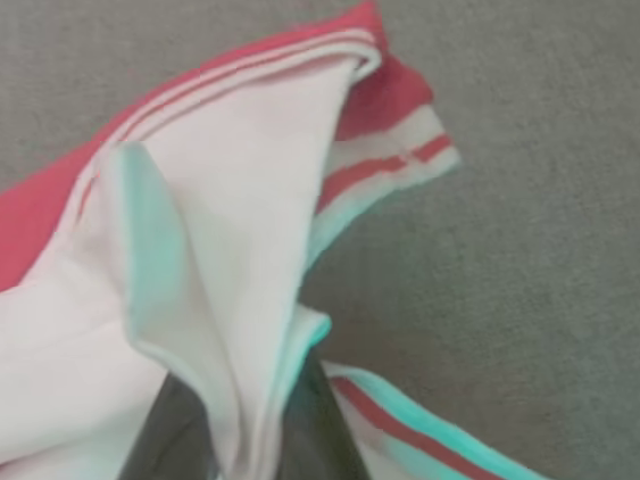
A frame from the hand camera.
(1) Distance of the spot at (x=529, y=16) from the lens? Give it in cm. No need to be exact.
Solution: 21
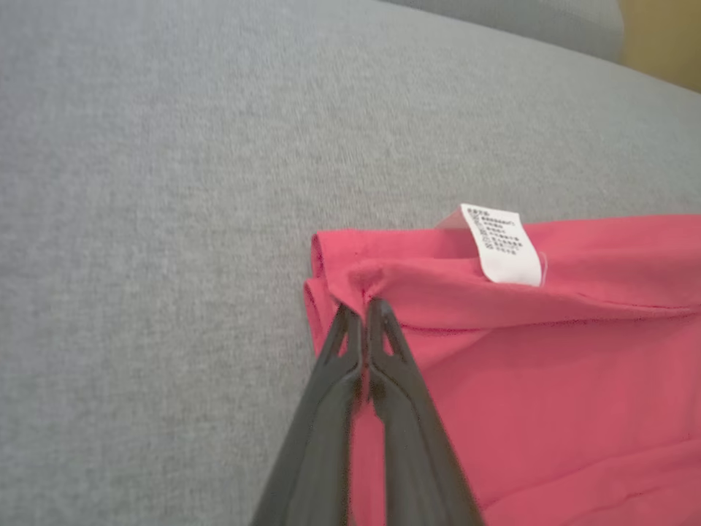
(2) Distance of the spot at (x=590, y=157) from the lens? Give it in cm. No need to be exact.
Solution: 23
